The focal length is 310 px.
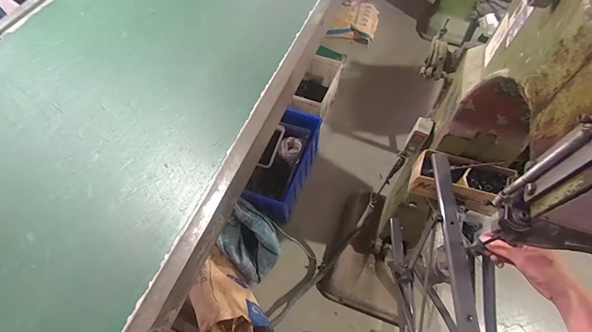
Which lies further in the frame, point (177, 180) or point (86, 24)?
point (86, 24)

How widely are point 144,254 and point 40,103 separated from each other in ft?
2.04

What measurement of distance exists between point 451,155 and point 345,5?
5.884 feet

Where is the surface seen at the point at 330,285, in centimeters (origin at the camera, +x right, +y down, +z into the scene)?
(14.9, 51.3, 133.2)

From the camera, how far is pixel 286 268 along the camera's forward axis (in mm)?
1393

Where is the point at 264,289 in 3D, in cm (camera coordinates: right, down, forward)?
(-13.3, 52.4, 131.5)

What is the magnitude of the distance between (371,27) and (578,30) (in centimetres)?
198.2

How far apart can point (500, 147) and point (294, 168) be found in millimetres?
968

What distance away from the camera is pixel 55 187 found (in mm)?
779

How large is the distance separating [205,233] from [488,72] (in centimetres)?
66.8

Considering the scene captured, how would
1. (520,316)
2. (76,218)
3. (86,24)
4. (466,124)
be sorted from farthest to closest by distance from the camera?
1. (520,316)
2. (86,24)
3. (76,218)
4. (466,124)

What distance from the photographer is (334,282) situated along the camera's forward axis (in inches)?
52.20

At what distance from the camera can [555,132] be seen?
0.33m

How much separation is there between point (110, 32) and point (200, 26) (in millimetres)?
327

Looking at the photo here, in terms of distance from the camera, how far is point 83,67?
1007 millimetres

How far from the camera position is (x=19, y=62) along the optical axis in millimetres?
1007

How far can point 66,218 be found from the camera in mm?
743

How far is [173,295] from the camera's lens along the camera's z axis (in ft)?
2.15

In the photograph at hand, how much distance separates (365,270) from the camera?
4.361 ft

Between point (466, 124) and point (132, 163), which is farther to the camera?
point (132, 163)

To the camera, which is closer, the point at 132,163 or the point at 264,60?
the point at 132,163

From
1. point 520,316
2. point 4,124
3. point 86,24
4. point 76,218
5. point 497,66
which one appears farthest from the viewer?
point 520,316

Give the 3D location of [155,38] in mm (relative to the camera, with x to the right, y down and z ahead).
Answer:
(-488, -443, 1078)
